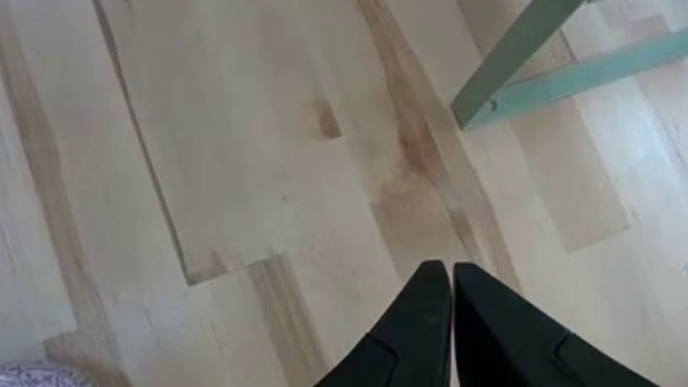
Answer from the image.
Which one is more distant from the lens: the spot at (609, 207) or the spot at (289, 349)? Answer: spot at (609, 207)
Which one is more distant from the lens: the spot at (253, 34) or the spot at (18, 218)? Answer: spot at (253, 34)
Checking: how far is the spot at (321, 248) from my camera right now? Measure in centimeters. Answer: 26.5
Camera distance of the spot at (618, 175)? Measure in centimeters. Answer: 30.1
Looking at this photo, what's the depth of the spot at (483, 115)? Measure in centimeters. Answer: 29.5
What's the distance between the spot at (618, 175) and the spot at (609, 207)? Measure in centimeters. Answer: 2.0
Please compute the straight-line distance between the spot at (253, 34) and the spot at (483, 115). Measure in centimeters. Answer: 12.2
